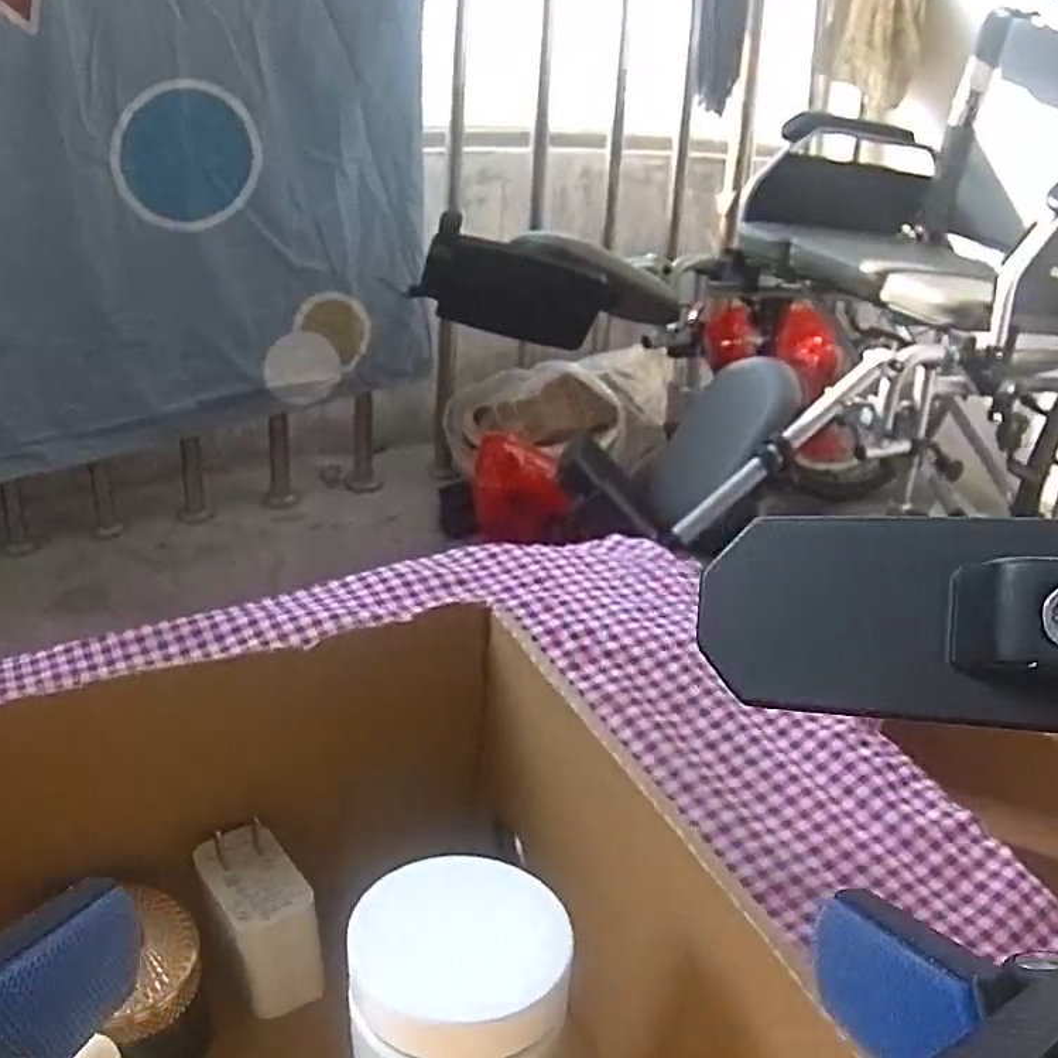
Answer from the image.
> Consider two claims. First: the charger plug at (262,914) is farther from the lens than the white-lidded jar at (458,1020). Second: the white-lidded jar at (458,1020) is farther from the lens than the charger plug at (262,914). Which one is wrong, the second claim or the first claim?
the second claim
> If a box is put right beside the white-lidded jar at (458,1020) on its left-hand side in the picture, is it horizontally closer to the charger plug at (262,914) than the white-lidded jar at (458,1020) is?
yes
